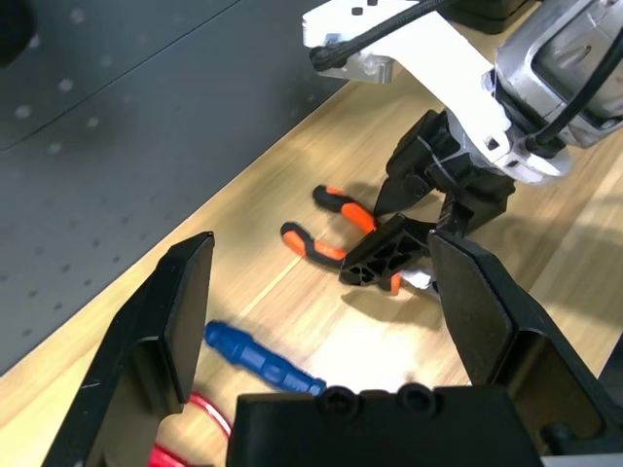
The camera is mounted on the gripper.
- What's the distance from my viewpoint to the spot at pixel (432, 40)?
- ~6.7 in
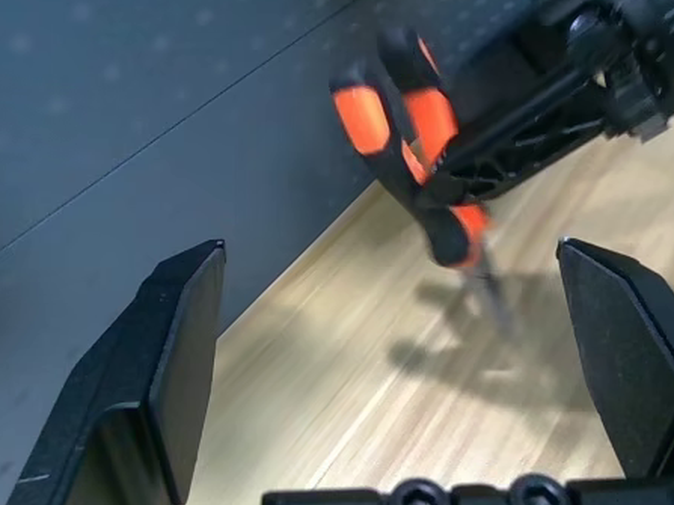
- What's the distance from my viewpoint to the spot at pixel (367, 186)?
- ~17.1 in
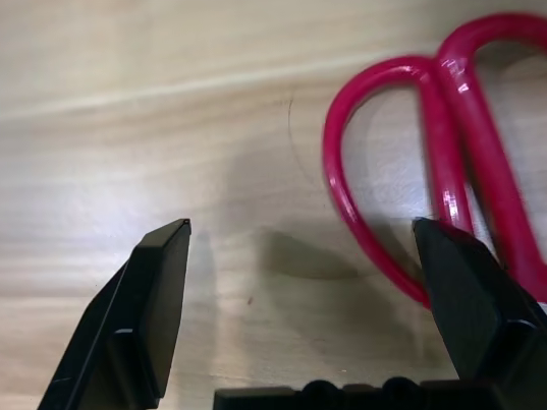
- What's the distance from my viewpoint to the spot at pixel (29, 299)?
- ~7.0 in
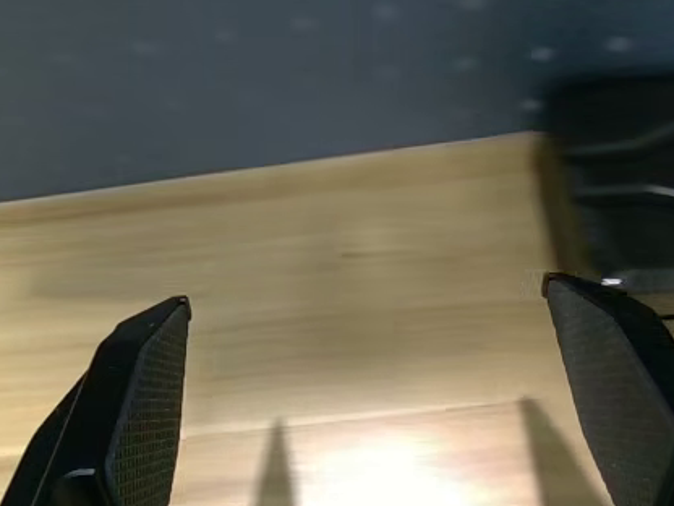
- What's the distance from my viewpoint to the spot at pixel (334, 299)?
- ~10.2 in
